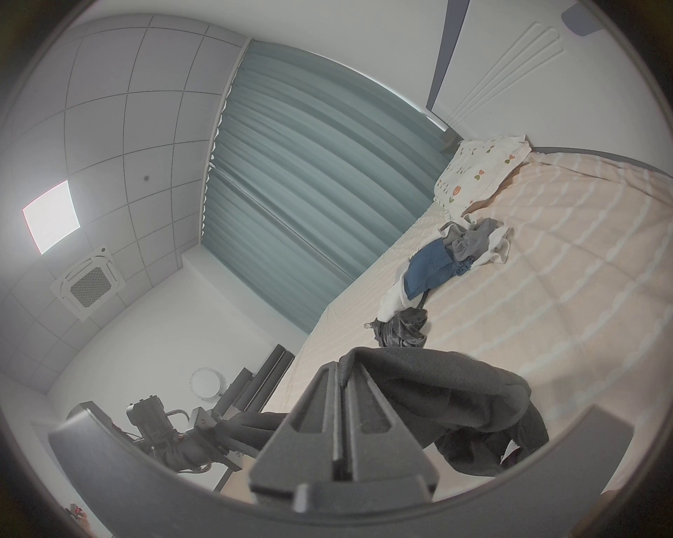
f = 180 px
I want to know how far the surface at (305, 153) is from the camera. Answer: 1.6 metres.
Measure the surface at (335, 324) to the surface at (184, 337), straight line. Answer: 2.8 metres.
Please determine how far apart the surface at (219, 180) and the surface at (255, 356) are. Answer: 2.8 metres.
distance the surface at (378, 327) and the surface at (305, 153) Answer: 1.7 metres.
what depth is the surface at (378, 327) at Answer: 0.6 metres.
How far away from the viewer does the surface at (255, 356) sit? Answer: 2.8 metres.
